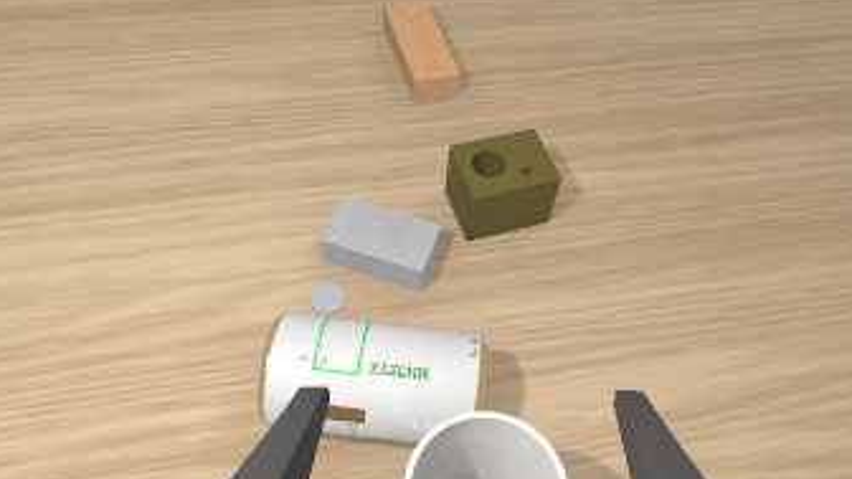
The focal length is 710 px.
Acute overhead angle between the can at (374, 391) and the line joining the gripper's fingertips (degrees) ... 4
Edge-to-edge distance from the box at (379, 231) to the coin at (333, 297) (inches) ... 0.6
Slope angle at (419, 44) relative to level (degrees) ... 1
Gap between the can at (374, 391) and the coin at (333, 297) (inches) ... 1.3
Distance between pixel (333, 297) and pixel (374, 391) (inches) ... 4.5
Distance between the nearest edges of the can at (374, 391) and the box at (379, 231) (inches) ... 2.0
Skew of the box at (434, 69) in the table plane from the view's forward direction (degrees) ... 21
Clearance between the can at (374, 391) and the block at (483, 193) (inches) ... 3.9
